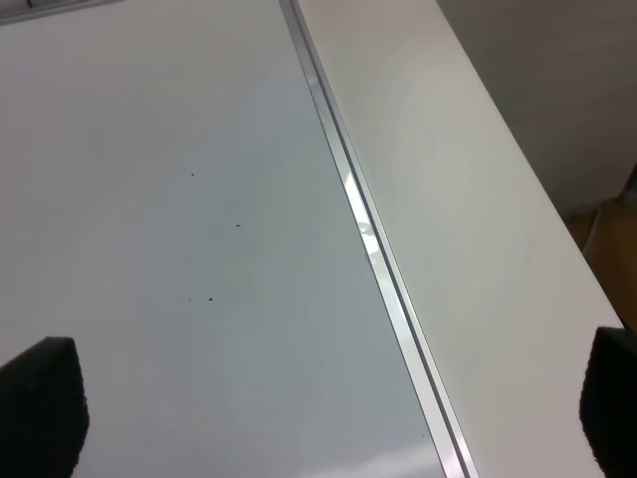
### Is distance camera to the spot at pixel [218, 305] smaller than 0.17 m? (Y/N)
N

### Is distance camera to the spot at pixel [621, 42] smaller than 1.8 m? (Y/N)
Y

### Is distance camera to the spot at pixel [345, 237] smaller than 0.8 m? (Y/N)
Y

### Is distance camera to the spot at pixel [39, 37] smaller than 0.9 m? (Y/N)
Y

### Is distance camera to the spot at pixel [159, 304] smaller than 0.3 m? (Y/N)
N

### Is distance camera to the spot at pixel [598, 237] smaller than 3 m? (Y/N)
Y

